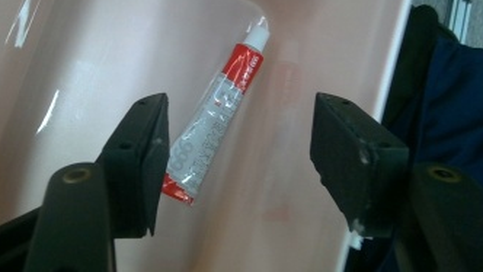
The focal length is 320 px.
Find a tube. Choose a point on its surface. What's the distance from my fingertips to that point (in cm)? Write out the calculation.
Where the fingertips would meet: pixel (238, 118), depth: about 11.4 cm
Tube: pixel (197, 144), depth: about 20.8 cm
Ahead = object depth - fingertip depth = 20.8 - 11.4 = 9.4 cm
Right of the fingertips: about -1.9 cm
Down from the fingertips: about 2.3 cm
Total distance = sqrt(ahead^2 + right^2 + down^2) = sqrt(9.4^2 + (-1.9)^2 + 2.3^2) = 9.9 cm
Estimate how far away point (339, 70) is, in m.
0.14
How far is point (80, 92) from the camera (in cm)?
20.1
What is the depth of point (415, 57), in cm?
31.4
